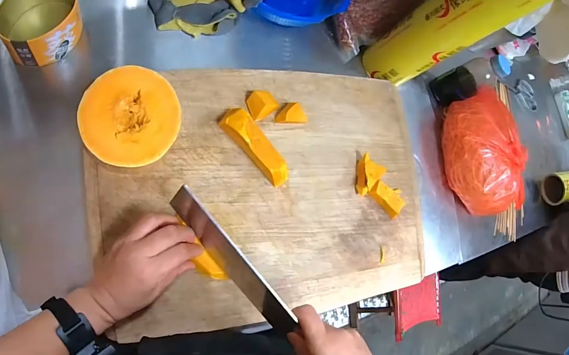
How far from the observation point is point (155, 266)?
0.314 metres

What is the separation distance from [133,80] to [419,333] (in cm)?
173.9

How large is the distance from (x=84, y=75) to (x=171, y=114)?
197 mm

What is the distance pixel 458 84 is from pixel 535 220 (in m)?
0.480

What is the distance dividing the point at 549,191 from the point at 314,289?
0.835 m

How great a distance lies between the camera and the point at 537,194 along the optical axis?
839 mm

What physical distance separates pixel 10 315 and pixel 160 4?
0.473m

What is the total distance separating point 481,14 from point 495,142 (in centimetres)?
27.8

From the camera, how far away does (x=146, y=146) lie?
0.360m

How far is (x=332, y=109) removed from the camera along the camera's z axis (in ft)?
1.678

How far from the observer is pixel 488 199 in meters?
0.593

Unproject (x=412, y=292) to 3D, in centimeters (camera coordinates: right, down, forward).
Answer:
(47.9, 40.2, 118.4)

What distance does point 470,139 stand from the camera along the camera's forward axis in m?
0.584

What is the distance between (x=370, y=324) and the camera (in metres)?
1.475

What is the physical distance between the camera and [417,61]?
518mm

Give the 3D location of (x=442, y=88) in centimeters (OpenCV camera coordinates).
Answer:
(32.7, -19.1, 66.6)

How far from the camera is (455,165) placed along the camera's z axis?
612mm

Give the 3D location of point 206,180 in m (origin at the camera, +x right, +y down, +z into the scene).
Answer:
(-0.094, 0.003, 0.424)
